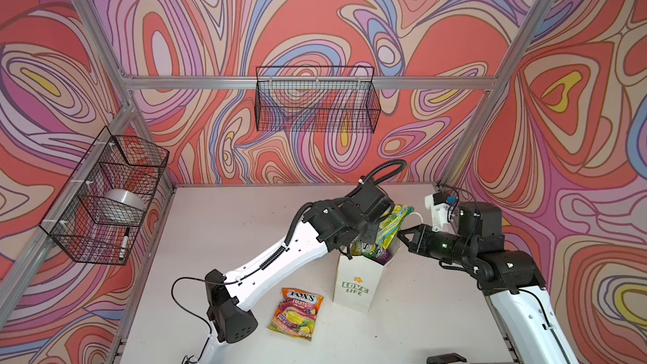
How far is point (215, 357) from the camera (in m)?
0.562
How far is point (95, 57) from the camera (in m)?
0.813
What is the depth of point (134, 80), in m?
0.901
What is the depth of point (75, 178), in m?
0.718
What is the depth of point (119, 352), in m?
0.824
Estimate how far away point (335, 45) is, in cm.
88.0
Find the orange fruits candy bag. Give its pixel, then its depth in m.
(296, 311), 0.848 m
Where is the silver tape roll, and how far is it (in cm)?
(127, 196), 75.4 cm
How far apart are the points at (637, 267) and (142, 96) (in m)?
1.350
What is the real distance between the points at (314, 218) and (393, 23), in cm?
69.7
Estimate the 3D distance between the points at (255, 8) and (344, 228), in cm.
70.1
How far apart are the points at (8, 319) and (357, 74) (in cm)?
105.6
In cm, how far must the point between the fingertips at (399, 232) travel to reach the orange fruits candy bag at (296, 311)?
37.9
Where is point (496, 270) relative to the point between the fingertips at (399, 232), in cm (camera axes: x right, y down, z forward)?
6.2, 4.1, -25.4
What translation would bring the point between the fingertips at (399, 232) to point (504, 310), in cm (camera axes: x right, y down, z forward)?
7.3, 10.4, -25.5
